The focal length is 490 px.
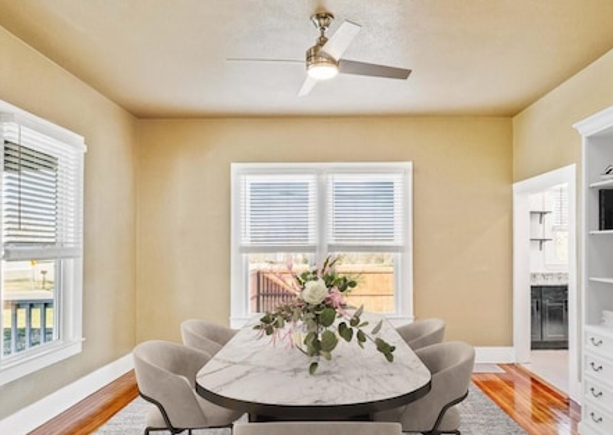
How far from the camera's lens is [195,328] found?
3647mm

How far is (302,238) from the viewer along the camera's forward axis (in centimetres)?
550

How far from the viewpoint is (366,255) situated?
5.48 m

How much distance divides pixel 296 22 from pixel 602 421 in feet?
10.4

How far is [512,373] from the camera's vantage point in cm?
492

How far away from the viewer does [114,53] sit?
3760mm

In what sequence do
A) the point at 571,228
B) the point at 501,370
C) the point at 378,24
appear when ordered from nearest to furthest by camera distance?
the point at 378,24
the point at 571,228
the point at 501,370

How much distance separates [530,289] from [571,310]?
1.40 meters

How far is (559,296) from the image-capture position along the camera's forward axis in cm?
585

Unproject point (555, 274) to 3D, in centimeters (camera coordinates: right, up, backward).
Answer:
(306, -70, -591)

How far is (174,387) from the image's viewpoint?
7.96 ft

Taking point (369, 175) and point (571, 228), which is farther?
point (369, 175)

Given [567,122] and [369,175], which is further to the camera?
[369,175]

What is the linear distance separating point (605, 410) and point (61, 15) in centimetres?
417

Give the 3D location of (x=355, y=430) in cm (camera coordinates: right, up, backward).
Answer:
(16, -71, -161)

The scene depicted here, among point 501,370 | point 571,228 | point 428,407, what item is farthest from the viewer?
point 501,370

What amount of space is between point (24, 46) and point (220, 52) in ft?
4.45

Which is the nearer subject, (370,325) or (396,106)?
(370,325)

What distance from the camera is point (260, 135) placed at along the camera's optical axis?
221 inches

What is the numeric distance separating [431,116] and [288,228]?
2009 mm

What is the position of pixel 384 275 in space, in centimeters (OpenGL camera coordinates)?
(88, -66, -548)

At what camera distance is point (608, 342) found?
9.83 ft

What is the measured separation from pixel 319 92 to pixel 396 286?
2285 mm
